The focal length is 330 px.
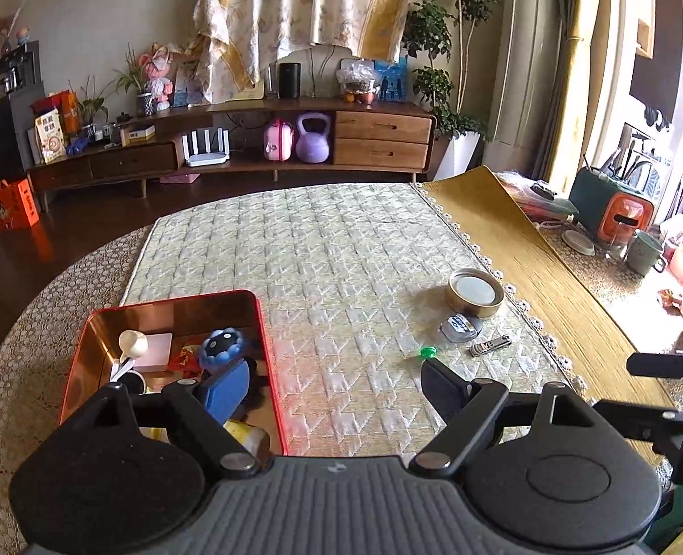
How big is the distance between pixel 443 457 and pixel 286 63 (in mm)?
1898

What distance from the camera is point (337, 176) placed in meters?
1.739

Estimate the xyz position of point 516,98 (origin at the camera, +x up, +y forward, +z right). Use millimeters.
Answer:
(955, 1419, 936)

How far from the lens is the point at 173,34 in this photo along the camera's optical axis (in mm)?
1312

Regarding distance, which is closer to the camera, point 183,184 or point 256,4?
point 256,4

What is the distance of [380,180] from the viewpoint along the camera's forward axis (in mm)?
1755

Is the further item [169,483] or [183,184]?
[183,184]

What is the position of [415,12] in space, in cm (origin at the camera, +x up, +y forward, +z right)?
(135.1, 127.2, 38.3)

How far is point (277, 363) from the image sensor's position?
319 millimetres

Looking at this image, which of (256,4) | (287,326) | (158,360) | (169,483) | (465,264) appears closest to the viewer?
(169,483)

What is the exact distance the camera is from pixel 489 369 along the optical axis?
1.057 ft

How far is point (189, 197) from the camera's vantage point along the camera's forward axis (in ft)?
5.423

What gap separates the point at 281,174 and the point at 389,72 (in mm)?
870

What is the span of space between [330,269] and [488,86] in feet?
5.818

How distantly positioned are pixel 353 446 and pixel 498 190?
1.918 ft

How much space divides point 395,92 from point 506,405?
1987 mm

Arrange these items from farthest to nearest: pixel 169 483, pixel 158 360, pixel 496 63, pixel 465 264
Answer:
pixel 496 63, pixel 465 264, pixel 158 360, pixel 169 483

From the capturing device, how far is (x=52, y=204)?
160.7 cm

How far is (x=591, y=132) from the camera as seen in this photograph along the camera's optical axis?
1.246 meters

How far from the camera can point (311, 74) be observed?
165.1 cm

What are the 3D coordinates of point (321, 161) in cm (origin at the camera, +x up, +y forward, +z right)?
(59.9, 165.8, -10.0)

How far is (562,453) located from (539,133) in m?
1.945

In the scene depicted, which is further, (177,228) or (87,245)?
(87,245)
